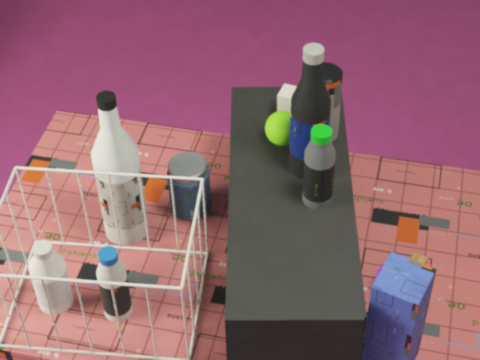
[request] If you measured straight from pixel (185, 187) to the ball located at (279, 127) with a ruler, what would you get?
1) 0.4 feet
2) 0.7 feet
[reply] 2
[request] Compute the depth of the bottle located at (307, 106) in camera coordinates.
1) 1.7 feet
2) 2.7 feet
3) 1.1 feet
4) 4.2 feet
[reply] 4
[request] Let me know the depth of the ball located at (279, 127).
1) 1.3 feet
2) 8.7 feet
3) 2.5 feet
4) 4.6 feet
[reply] 4
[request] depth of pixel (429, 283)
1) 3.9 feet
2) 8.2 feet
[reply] 1
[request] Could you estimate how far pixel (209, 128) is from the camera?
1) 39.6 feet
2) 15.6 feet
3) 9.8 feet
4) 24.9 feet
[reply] 3
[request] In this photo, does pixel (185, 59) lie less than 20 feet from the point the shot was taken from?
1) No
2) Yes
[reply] 2
